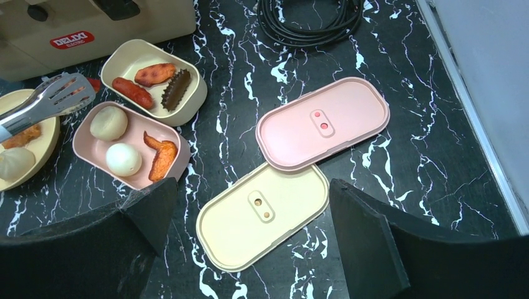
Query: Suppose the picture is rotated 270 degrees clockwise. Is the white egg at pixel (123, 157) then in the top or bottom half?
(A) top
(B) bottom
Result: (B) bottom
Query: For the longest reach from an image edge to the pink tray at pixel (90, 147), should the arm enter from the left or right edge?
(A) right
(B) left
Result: (A) right
